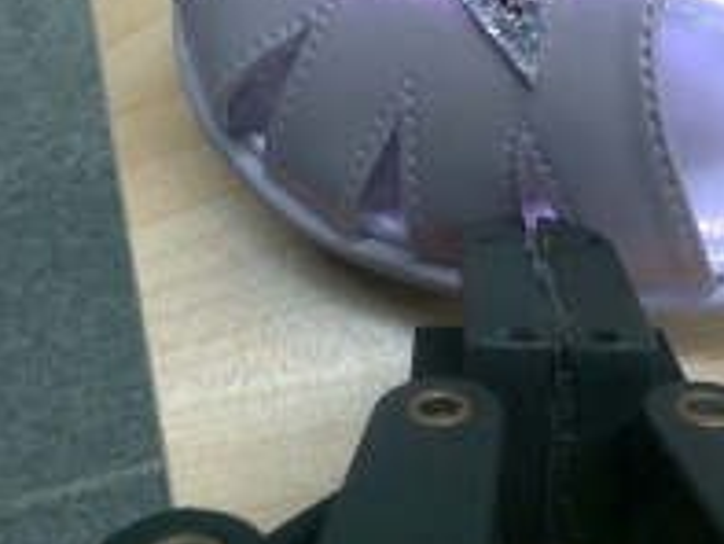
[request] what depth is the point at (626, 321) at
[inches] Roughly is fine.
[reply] About 3 in from the camera.
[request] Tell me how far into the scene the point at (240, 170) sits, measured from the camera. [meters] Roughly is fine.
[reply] About 0.12 m.
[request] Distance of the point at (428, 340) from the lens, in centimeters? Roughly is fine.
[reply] It's roughly 9 cm from the lens.
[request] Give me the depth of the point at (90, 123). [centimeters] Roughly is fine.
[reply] The camera is 85 cm from the point at (90, 123).
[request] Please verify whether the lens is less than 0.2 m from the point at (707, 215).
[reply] Yes
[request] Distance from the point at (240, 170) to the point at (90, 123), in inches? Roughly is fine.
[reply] My estimate is 31 in.
